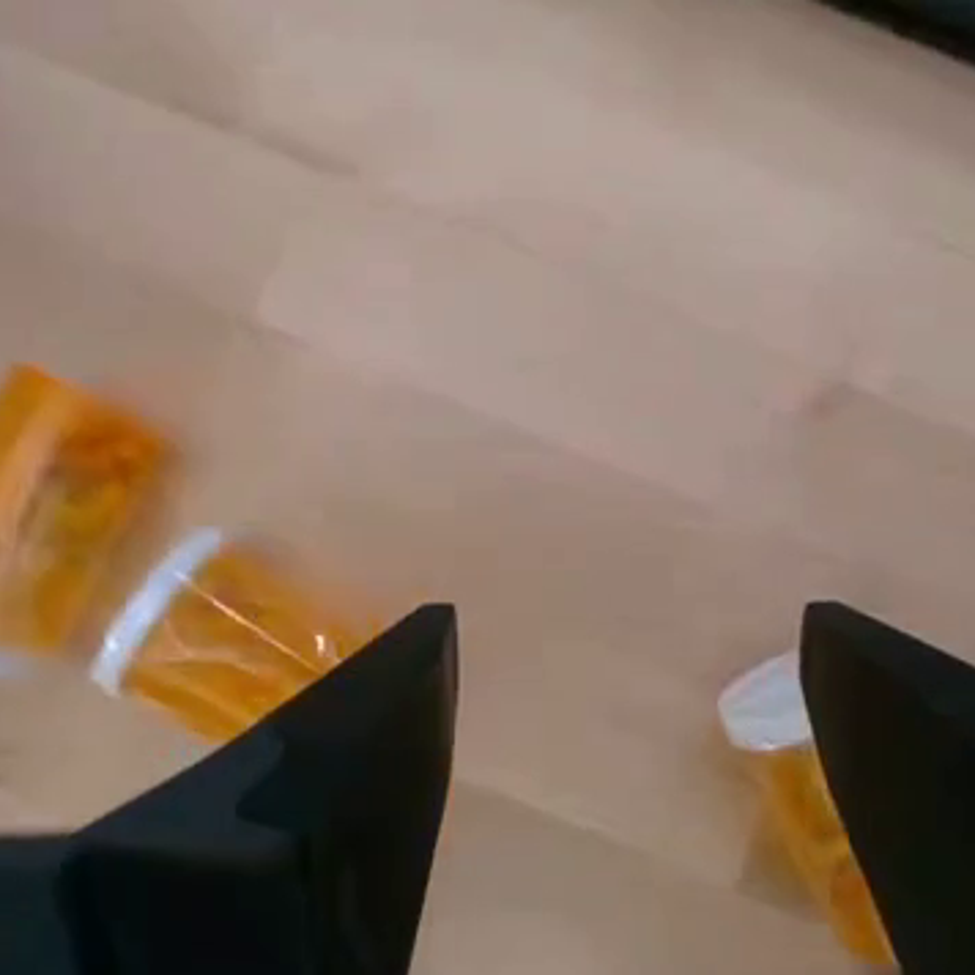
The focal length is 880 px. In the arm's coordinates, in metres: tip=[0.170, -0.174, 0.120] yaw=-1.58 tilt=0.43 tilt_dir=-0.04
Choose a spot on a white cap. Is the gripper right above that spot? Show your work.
White cap: at (765, 713)
Going straight down, the gripper lands at: (568, 595)
Gap right in the image ≈ 0.054 m
Gap up in the image ≈ -0.032 m
Image right, in the arm's axes = (cos(yaw), sin(yaw)) = (cos(-1.58), sin(-1.58)) = (-0.009, -1.000)
Image up, in the arm's axes = (-sin(yaw), cos(yaw)) = (1.000, -0.009)
Move = gap right × image right + gap up × image up = 0.054 × (-0.009, -1.000) + (-0.032) × (1.000, -0.009) = (-0.032, -0.054) m
New position = tip + move = (0.170, -0.174) + (-0.032, -0.054) = (0.138, -0.228) m
Length of the move = √((-0.032)² + (-0.054)²) = 0.063 m
Lined up (within 0.02 m)? 0.063 ≥ 0.02, so no
